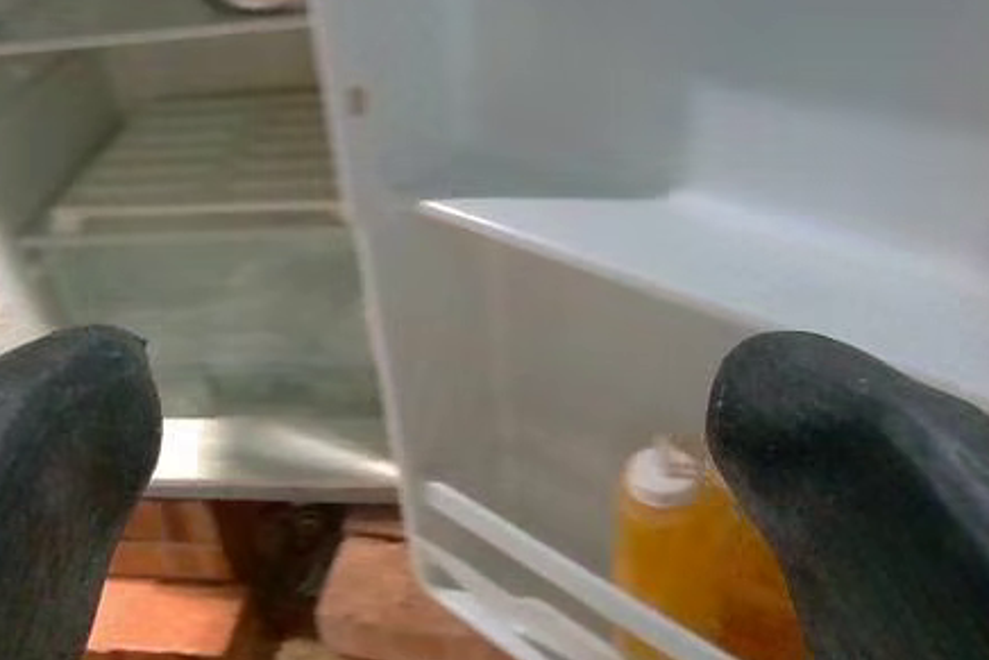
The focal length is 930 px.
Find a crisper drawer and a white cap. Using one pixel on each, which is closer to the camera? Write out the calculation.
Crisper drawer: pixel (250, 314), depth ≈ 86.3 cm
White cap: pixel (663, 477), depth ≈ 52.1 cm
Depths: 52.1 < 86.3
Closer: white cap
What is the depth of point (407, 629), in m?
0.79
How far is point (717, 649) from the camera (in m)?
0.50
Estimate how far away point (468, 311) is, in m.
0.56
